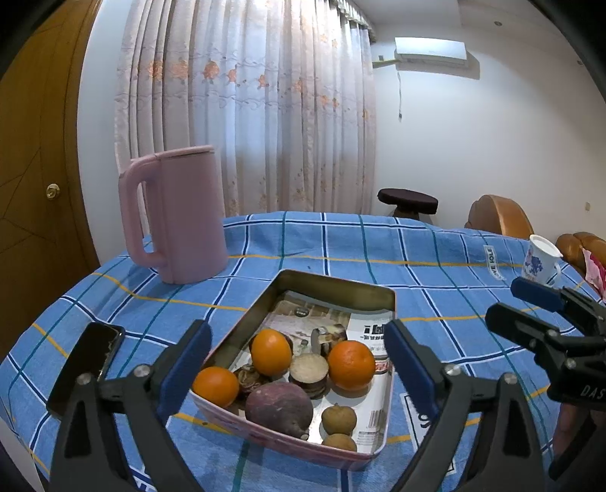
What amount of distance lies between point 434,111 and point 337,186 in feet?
4.822

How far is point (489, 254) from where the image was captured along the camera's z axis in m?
0.382

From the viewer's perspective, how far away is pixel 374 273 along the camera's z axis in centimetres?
37.7

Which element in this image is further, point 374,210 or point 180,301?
point 374,210

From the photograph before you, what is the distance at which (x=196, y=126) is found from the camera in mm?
837

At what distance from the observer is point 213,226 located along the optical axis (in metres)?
0.356

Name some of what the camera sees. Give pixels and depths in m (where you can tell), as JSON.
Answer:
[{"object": "pink jug", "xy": [178, 216], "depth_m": 0.306}, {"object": "dark purple round fruit", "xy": [279, 407], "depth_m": 0.132}, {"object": "pink tin", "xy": [288, 441], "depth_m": 0.113}, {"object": "dark phone", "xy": [87, 363]}, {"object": "tabletop", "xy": [436, 265], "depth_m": 0.396}, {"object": "white cup", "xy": [540, 259]}]

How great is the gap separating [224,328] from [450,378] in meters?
0.243

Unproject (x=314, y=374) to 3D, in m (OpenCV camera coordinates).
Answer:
(0.015, 0.096, 0.175)

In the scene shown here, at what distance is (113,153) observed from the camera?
56.1 centimetres

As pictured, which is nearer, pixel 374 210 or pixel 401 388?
pixel 401 388

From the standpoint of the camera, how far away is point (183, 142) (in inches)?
31.12

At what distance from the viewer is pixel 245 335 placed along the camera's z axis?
233mm

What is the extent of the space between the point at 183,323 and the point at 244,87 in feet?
3.967

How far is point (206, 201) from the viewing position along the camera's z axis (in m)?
0.329

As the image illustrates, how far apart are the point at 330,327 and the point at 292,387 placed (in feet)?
0.401

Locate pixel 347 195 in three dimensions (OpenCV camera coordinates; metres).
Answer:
(0.472, -0.597, 2.075)

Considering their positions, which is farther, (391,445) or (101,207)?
(101,207)
